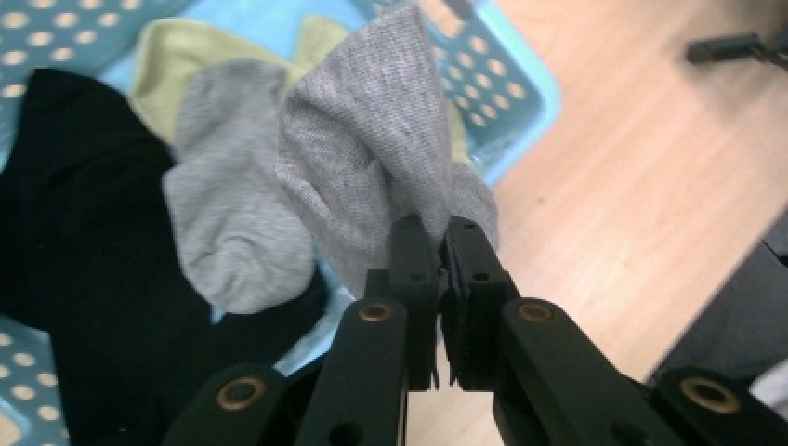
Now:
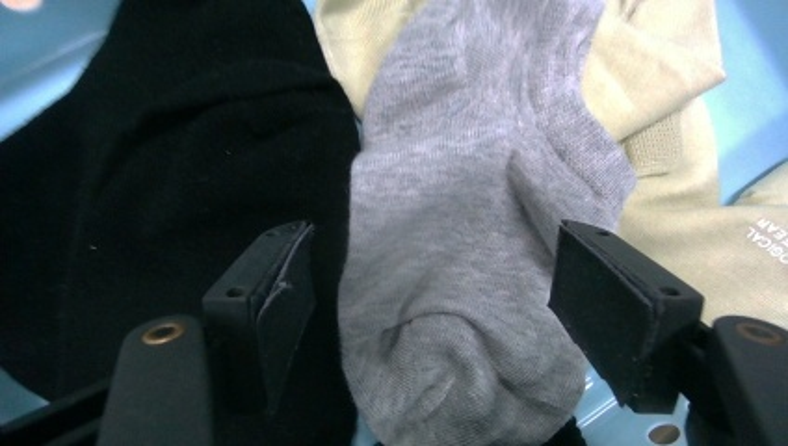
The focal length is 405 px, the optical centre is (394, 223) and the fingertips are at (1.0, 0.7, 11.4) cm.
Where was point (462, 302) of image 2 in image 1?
[240, 231]
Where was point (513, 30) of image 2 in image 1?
[244, 85]
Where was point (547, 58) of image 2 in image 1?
[261, 98]
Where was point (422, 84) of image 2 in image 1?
[200, 125]
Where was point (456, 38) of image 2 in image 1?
[211, 98]
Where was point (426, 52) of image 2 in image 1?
[196, 109]
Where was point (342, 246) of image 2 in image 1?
[168, 217]
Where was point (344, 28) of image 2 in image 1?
[153, 102]
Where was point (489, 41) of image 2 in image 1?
[231, 95]
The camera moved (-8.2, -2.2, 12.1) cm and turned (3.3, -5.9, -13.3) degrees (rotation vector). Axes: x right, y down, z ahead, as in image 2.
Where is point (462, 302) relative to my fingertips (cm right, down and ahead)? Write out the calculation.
In image 1: (240, 231)
Lens distortion: small
Without the rotation = (240, 231) rotated by (-3.3, 5.9, 13.3) degrees = (285, 224)
Shift in x = 285 - 462 = -177 px
Pixels from centre = 285 - 394 = -109 px
Depth = (focal length * move right - pixels from centre * move ahead) / shift = (405 * (-8.2) - (-109) * 12.1) / (-177) = (-3321 - (-1318.9)) / (-177) = -2002.1 / (-177) = 11.3 cm
Right of the camera = (x - centre x) * depth / focal length = (462 - 394) * 11.3 / 405 = 1.9 cm
Down from the camera = (y - centre y) * depth / focal length = (302 - 223) * 11.3 / 405 = 2.2 cm
Offset = (right, down, depth) - fingertips = (1.9, 2.2, 11.3) - (1.0, 0.7, 11.4) = (0.9, 1.5, -0.1) cm
Between the fingers? maybe
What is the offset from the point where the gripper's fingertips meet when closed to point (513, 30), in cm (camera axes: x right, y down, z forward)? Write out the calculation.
In image 1: (244, 85)
Lens distortion: small
Without the rotation = (244, 85) rotated by (-3.3, 5.9, 13.3) degrees = (323, 89)
Shift in x = 323 - 513 = -190 px
Pixels from centre = 323 - 394 = -71 px
Depth = (focal length * move right - pixels from centre * move ahead) / shift = (405 * (-8.2) - (-71) * 12.1) / (-190) = (-3321 - (-859.1)) / (-190) = -2461.9 / (-190) = 13.0 cm
Right of the camera = (x - centre x) * depth / focal length = (513 - 394) * 13.0 / 405 = 3.8 cm
Down from the camera = (y - centre y) * depth / focal length = (30 - 223) * 13.0 / 405 = -6.2 cm
Offset = (right, down, depth) - fingertips = (3.8, -6.2, 13.0) - (1.0, 0.7, 11.4) = (2.8, -6.9, 1.6) cm
Between the fingers? no
